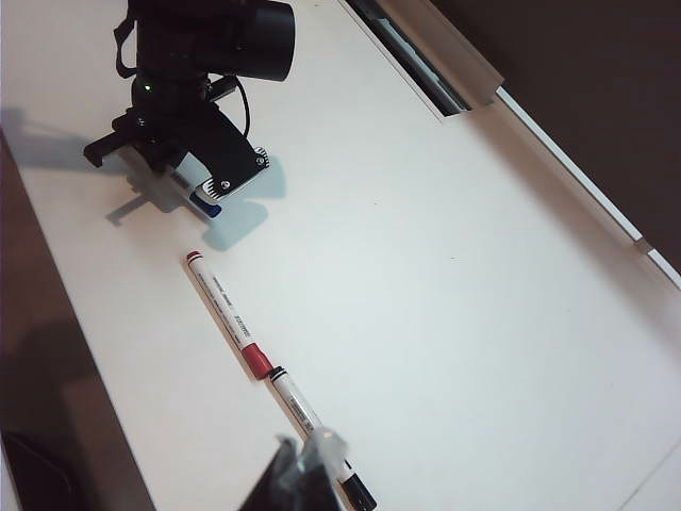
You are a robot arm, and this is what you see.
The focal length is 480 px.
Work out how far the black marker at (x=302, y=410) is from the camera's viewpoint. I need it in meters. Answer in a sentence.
The z-distance from the camera to the black marker at (x=302, y=410) is 0.431 m.
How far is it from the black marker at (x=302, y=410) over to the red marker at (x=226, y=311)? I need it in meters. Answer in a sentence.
distance from the black marker at (x=302, y=410) to the red marker at (x=226, y=311) is roughly 0.117 m
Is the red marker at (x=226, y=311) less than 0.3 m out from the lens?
no
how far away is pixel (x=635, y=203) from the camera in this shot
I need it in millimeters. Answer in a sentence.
The depth of pixel (x=635, y=203) is 685 mm.
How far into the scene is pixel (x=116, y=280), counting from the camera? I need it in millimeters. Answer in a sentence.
The range from the camera to pixel (x=116, y=280) is 459 mm.
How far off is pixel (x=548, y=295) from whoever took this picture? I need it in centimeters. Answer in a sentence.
The depth of pixel (x=548, y=295) is 61.2 cm.
